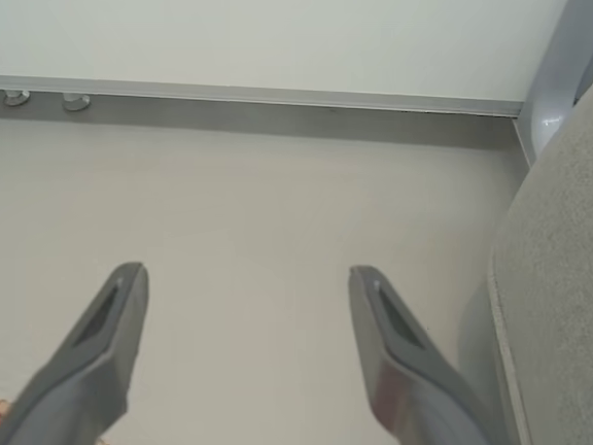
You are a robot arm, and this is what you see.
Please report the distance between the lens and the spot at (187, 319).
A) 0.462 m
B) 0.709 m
A) 0.462 m

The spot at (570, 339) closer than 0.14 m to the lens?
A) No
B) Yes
A) No

